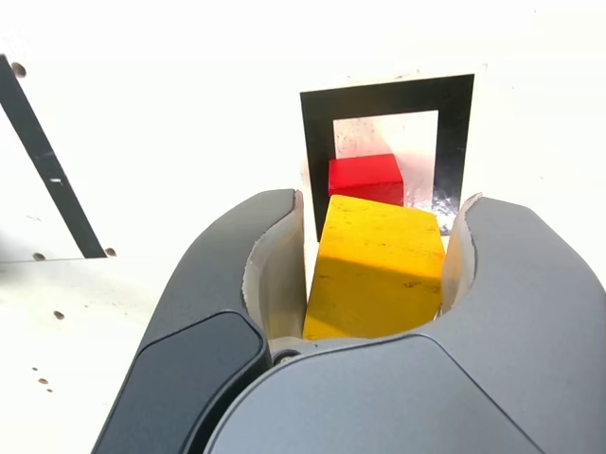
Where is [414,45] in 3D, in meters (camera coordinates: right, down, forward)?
(0.061, -0.098, 0.197)

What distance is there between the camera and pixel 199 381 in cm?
6.3

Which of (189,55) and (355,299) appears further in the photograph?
(189,55)

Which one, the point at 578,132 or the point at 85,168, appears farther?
the point at 85,168

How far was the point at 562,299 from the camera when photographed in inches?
2.64

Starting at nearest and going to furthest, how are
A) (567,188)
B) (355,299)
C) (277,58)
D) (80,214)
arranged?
(355,299), (277,58), (567,188), (80,214)

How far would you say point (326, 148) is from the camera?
23.1cm

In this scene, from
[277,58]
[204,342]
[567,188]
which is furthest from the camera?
[567,188]

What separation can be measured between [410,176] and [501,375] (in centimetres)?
19.3

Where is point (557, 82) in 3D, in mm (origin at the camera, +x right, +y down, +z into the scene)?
(141, -80, 201)

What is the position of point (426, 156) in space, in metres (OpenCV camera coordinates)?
(0.078, -0.044, 0.229)

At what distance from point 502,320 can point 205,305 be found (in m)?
0.056

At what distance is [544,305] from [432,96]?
172mm

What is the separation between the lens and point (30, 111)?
0.766ft

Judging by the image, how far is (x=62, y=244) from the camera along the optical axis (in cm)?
28.9

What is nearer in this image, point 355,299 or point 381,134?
point 355,299

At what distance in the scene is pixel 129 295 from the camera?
31.4 cm

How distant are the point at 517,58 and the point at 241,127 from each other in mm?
158

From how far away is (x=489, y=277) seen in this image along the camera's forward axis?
0.072 m

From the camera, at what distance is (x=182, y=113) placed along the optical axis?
0.227m

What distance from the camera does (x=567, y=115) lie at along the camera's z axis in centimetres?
20.9

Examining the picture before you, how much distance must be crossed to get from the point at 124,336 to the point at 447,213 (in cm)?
30.0

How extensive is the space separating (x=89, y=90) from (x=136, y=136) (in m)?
0.037
